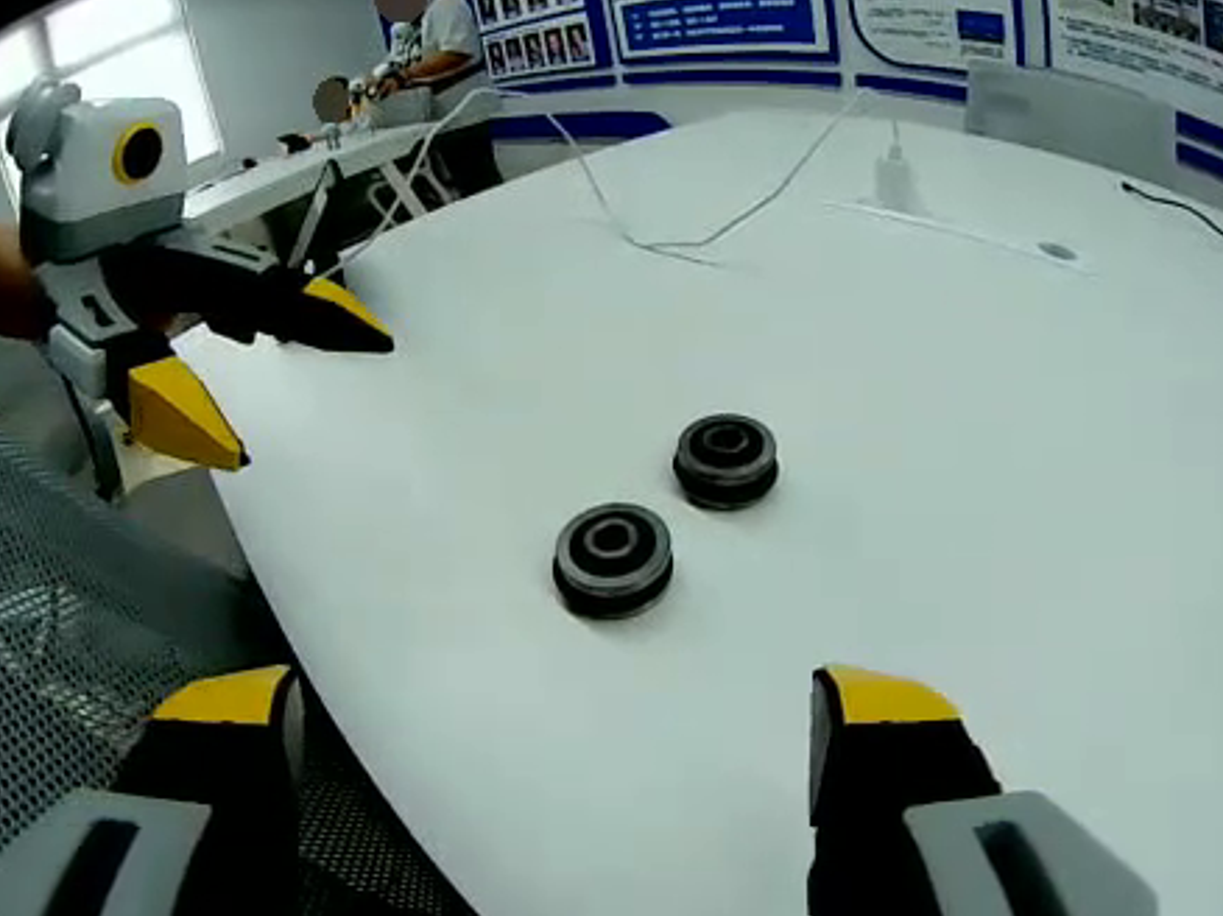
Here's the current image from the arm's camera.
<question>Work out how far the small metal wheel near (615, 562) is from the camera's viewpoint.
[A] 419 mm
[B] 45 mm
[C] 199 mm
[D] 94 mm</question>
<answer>[C] 199 mm</answer>
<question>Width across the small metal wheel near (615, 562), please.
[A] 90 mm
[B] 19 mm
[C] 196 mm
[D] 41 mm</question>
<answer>[D] 41 mm</answer>
